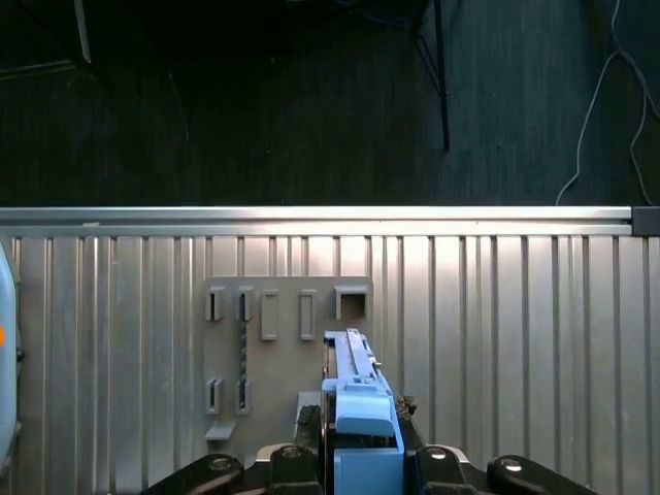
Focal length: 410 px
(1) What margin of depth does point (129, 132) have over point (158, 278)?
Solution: 0.81 m
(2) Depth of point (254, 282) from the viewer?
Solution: 0.50 m
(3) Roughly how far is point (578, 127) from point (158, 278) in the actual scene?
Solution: 1.38 m
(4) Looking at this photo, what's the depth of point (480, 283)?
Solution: 0.51 m
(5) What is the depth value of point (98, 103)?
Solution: 1.32 m
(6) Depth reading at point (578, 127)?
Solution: 1.32 m
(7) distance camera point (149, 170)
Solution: 1.31 m
